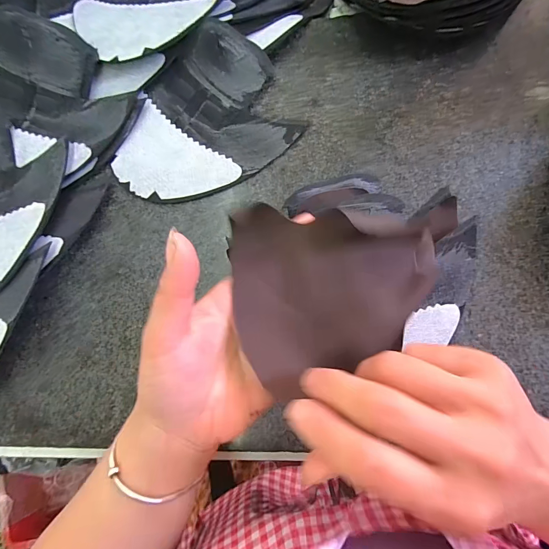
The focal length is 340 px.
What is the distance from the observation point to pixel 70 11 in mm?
344

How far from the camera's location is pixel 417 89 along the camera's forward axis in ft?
1.012

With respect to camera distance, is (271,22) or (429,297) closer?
(429,297)

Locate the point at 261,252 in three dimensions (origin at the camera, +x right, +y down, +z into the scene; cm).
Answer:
(-0.9, -1.5, 22.7)

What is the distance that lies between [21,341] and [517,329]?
43.9cm

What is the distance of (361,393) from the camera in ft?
0.511

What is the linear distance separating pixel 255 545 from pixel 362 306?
0.516 feet

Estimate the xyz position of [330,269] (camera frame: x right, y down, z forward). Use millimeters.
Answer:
(38, -3, 232)

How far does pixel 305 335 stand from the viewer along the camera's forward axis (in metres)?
0.223

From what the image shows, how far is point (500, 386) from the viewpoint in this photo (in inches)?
6.27

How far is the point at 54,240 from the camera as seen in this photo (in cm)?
30.3

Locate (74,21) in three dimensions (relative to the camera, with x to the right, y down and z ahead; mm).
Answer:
(-198, -250, 336)

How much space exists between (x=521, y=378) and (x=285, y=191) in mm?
253

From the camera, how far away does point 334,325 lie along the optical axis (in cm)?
22.6

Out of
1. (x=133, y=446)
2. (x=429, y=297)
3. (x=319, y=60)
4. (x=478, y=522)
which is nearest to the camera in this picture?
(x=478, y=522)

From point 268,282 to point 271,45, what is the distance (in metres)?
0.235

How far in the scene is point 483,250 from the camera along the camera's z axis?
29.1 centimetres

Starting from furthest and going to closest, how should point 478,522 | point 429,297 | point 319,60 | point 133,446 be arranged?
point 319,60 → point 429,297 → point 133,446 → point 478,522

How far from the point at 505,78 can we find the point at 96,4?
1.312ft

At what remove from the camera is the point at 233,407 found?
213 millimetres

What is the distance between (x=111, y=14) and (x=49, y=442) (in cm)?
40.9

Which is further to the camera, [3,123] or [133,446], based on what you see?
[3,123]

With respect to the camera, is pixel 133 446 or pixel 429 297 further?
pixel 429 297
